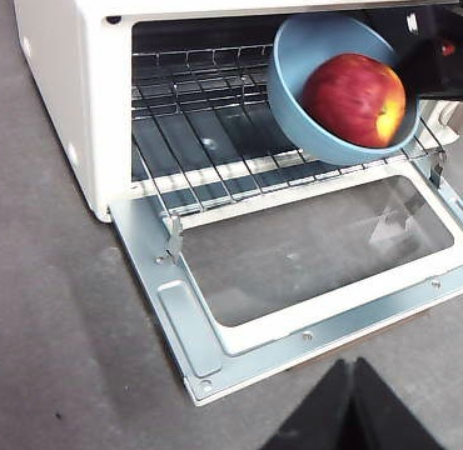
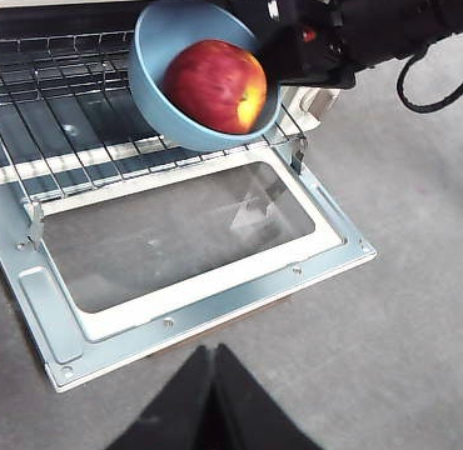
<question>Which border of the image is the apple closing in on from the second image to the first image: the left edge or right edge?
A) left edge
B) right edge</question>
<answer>B</answer>
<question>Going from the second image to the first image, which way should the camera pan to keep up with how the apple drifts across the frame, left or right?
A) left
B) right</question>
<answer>B</answer>
